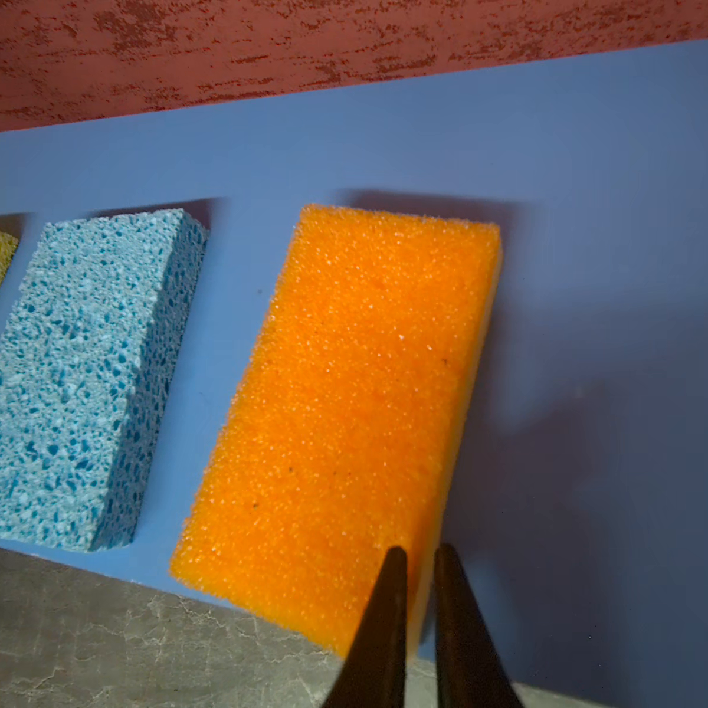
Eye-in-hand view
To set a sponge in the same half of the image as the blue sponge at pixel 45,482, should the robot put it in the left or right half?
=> left
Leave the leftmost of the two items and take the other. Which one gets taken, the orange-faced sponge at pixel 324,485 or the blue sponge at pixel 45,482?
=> the orange-faced sponge
